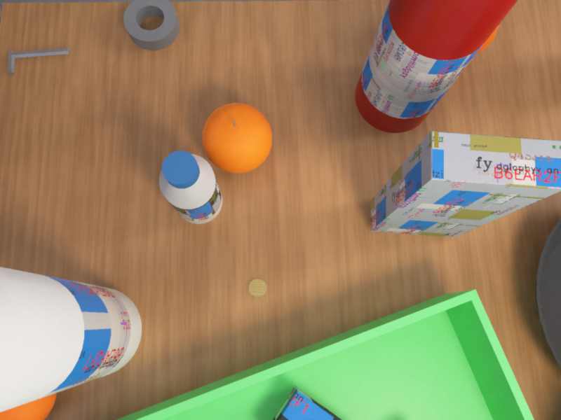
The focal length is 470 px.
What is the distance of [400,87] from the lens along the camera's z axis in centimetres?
44.2

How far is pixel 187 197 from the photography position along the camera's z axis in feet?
1.376

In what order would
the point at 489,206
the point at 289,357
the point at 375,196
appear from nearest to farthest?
1. the point at 489,206
2. the point at 289,357
3. the point at 375,196

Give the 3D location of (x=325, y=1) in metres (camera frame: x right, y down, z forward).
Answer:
(0.054, -0.252, 0.573)

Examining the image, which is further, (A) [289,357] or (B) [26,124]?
(B) [26,124]

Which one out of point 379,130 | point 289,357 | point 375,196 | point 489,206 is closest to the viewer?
point 489,206

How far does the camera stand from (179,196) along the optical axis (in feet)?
1.374

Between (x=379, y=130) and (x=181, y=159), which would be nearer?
(x=181, y=159)

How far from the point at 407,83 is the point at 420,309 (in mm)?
205

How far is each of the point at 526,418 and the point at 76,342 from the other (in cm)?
36.6

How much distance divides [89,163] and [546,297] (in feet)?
1.669

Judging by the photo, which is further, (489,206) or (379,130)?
(379,130)

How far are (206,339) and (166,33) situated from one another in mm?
340

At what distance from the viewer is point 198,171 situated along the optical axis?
0.404 metres

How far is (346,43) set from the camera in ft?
1.840

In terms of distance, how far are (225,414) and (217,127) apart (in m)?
0.282

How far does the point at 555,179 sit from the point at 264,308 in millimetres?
290

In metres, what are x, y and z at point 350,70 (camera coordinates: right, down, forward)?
(0.081, -0.163, 0.553)

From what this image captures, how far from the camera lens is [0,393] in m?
0.245

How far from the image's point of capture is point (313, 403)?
43.3 centimetres

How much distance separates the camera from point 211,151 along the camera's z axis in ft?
1.554

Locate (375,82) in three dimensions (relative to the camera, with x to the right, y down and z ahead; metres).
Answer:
(0.094, -0.126, 0.467)

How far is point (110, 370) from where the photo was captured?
1.421 ft
